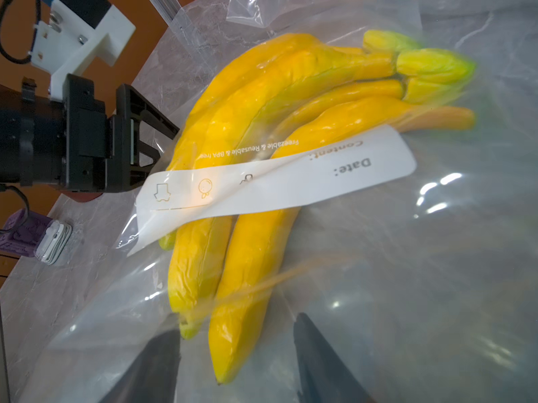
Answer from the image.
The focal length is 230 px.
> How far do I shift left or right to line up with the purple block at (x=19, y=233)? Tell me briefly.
13.9 inches left or so.
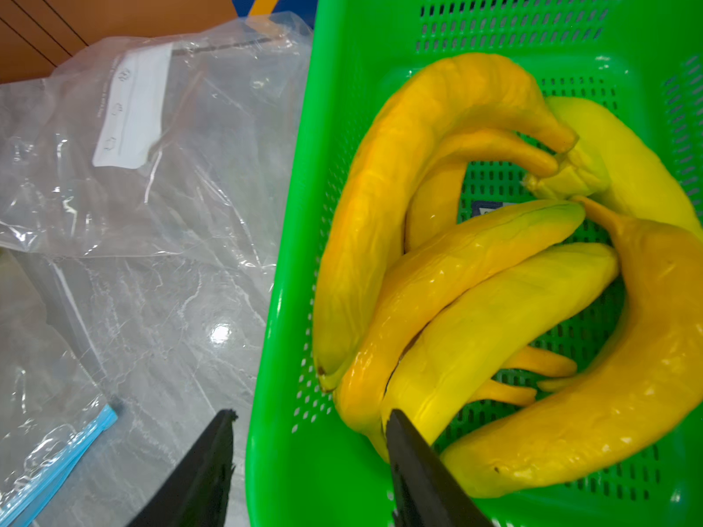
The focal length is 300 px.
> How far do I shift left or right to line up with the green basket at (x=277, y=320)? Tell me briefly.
0.7 inches left or so.
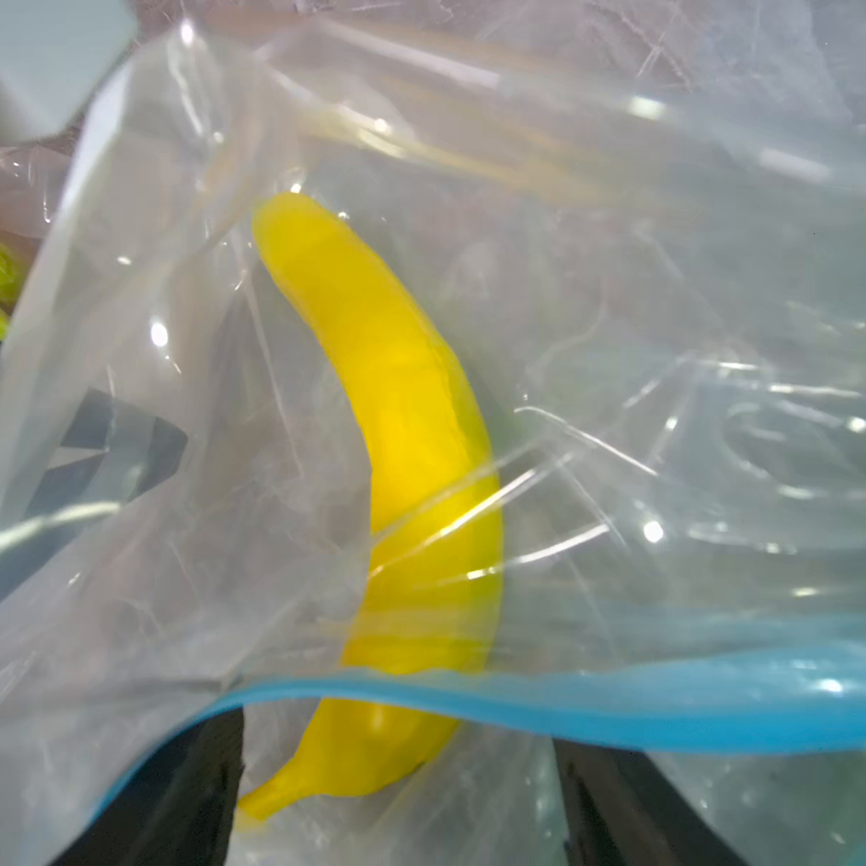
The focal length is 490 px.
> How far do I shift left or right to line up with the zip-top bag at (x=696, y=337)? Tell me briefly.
3.4 inches right or so.
